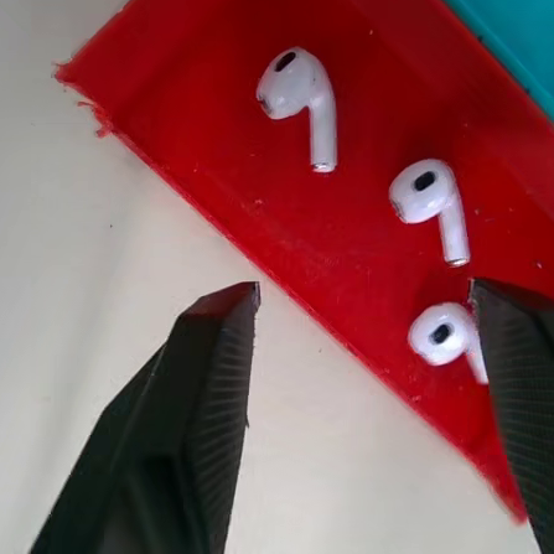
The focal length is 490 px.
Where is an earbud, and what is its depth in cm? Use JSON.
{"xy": [294, 83], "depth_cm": 15.8}
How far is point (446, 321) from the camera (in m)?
0.180
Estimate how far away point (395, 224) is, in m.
0.185
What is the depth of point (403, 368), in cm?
18.6
